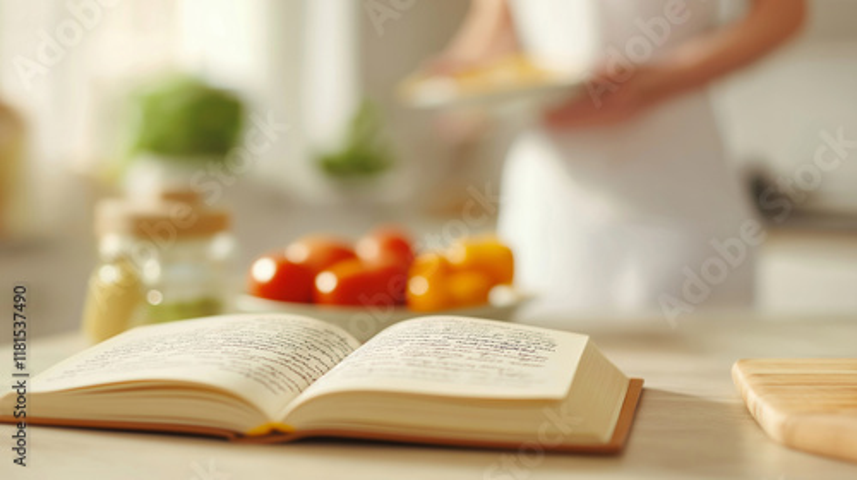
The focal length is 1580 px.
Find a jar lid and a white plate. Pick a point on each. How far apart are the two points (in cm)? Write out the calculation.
Jar lid: pixel (160, 218), depth ≈ 123.2 cm
White plate: pixel (376, 316), depth ≈ 123.9 cm
Difference in the image plane ≈ 18.5 cm
Depth difference = 123.9 - 123.2 = 0.7 cm
Straight-line distance = √(difference in the image plane² + depth difference²) = √(18.5² + 0.7²) = 18.5 cm
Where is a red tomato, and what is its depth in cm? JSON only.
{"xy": [360, 285], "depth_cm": 127.3}
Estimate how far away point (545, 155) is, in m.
1.785
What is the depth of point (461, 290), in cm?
128.8
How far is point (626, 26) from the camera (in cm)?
174.2
